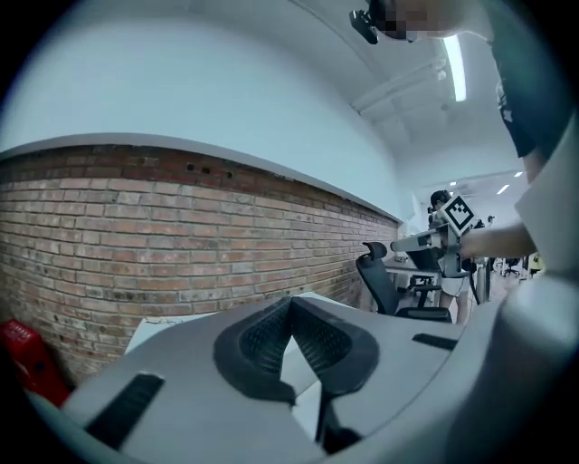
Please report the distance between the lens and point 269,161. 63.1 cm or so.
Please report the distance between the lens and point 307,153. 77.8 cm or so.
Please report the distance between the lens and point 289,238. 83.3 cm or so.
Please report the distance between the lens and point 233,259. 63.9 cm or so.
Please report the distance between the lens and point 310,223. 94.3 cm or so.
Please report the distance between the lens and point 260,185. 74.0 cm or so.
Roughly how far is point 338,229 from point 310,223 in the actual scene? Just about 33.1 cm.
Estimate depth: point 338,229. 112.8 cm.
